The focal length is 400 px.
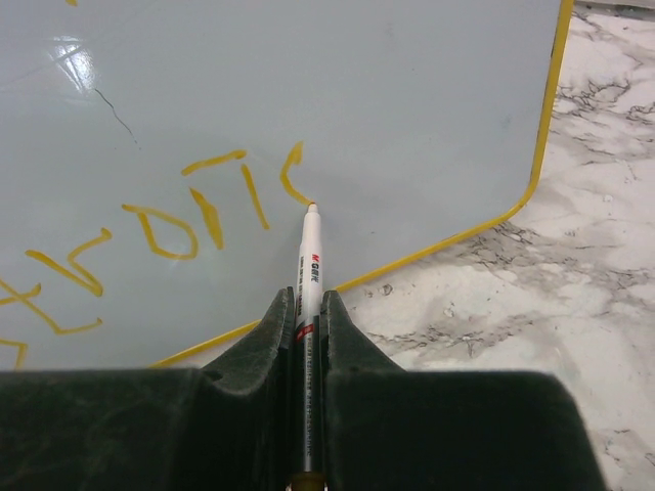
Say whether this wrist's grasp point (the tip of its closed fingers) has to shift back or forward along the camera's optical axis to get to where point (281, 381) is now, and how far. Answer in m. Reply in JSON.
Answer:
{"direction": "back", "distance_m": 0.068}

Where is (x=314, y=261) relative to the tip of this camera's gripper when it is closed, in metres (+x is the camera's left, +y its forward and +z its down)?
(0.001, 0.014, -0.014)

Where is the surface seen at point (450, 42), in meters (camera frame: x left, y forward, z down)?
(-0.050, 0.166, -0.086)

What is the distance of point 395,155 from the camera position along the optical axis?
0.634 feet

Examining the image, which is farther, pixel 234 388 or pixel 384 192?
pixel 384 192

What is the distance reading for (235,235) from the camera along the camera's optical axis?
0.629 feet

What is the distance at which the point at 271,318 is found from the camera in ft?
0.37

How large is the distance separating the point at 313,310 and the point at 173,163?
0.271ft

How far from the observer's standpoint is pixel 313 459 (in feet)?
0.28

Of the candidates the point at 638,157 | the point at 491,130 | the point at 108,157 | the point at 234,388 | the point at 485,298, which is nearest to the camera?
the point at 234,388

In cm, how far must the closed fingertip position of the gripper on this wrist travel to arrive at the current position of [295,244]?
6.4

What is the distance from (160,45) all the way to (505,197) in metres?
0.20

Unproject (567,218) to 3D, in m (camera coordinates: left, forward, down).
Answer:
(-0.162, 0.272, -0.021)

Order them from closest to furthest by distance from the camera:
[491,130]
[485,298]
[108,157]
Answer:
[108,157]
[491,130]
[485,298]

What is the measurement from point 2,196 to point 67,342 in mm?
86

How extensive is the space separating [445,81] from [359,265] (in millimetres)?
109

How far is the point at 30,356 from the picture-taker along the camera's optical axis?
0.20 meters

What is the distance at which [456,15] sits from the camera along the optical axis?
159 millimetres

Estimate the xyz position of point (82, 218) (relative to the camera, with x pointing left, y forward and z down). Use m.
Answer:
(0.100, 0.161, -0.012)

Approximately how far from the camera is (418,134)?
0.623ft

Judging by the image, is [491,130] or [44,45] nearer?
[44,45]

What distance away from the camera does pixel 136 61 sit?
0.13 m

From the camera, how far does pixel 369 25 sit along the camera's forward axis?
150mm

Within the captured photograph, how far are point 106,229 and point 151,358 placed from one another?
3.64 inches

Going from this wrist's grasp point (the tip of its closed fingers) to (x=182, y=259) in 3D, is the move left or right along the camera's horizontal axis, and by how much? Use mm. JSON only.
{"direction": "left", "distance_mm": 65}

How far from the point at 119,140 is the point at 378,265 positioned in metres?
0.15

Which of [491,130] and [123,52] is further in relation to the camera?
[491,130]
